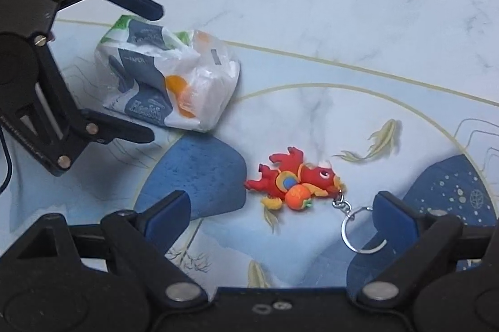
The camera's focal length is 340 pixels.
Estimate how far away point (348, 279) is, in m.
0.17
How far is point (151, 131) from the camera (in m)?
0.21
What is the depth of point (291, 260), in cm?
18.0
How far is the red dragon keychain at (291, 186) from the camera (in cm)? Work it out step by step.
Physical size ≈ 3.8 cm
Edges: (270, 209), (313, 165)
Apparent size = √((313 − 270)² + (209 − 165)²) = 62 px
Distance = focal length × physical size / apparent size = 340 × 3.8 / 62 = 20.8 cm
